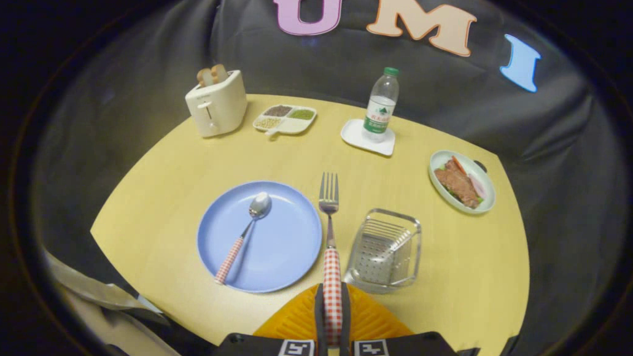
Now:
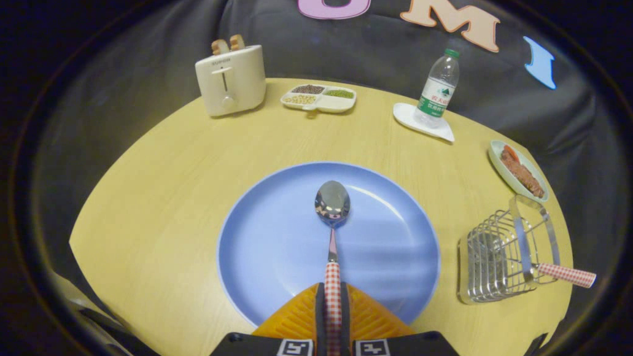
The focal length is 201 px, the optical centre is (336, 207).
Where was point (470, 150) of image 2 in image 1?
[409, 162]
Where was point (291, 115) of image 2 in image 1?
[259, 136]
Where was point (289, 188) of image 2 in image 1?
[243, 198]
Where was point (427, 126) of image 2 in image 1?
[371, 141]
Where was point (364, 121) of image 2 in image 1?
[314, 141]
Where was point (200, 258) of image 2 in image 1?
[192, 238]
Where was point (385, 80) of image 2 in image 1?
[353, 93]
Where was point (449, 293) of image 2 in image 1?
hidden
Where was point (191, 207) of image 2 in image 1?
[188, 208]
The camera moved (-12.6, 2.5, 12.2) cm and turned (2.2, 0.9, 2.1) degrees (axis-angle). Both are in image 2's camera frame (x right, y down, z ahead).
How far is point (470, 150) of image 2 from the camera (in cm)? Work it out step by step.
In image 1: (409, 162)
Lens distortion: too large to triangulate
Depth ≈ 35.8 cm
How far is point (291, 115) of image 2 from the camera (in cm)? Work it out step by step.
In image 1: (259, 136)
Lens distortion: too large to triangulate
Depth ≈ 35.2 cm
